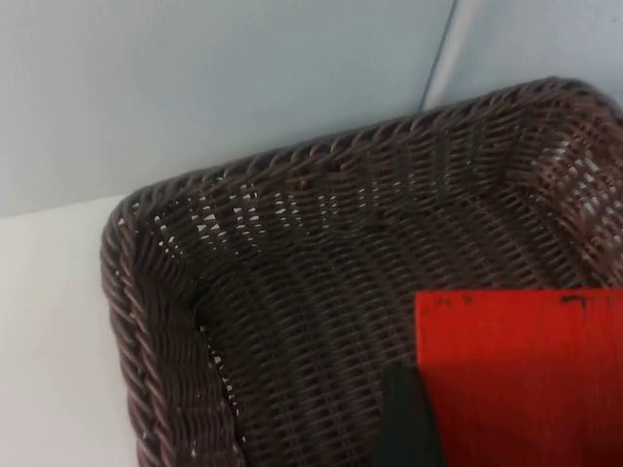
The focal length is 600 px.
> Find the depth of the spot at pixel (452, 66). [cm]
35.3 centimeters
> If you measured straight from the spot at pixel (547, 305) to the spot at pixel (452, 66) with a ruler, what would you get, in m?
0.276 meters
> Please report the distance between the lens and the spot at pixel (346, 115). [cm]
36.7 centimeters
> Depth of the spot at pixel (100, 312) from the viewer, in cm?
34.2 centimeters
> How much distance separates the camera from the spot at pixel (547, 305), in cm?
10.6 centimeters
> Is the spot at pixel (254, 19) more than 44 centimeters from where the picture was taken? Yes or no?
no
